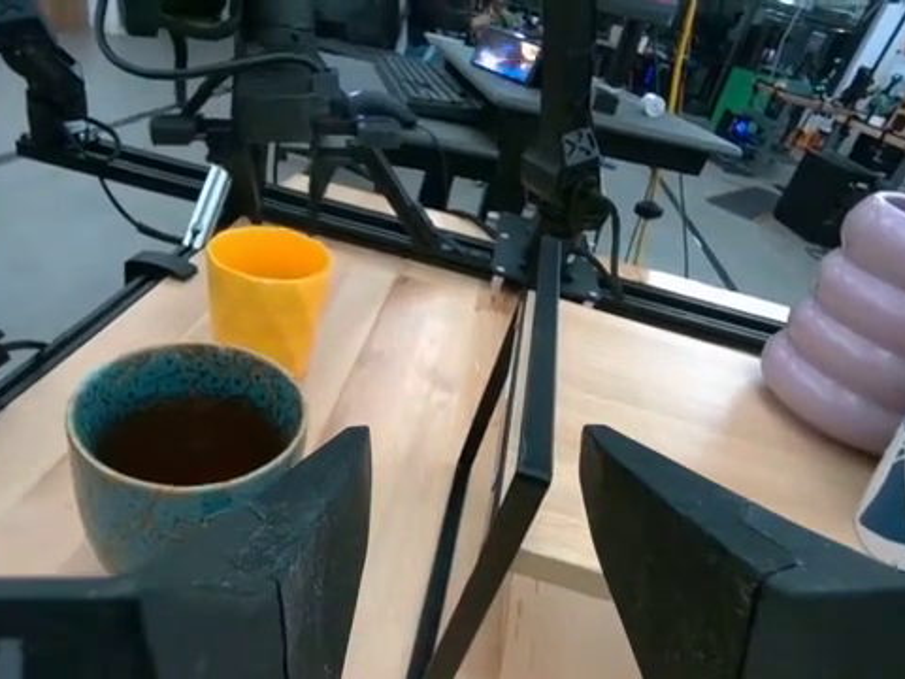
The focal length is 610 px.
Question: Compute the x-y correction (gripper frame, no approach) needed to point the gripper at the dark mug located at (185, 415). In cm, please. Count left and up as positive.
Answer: (13.3, -8.9)

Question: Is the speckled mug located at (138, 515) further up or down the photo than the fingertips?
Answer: Down

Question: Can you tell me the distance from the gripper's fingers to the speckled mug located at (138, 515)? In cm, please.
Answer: 18.0

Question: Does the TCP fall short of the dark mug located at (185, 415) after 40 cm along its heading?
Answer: No

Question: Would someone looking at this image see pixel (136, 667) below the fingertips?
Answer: Yes

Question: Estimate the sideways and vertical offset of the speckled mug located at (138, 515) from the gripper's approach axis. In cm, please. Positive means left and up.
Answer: (12.1, -8.9)

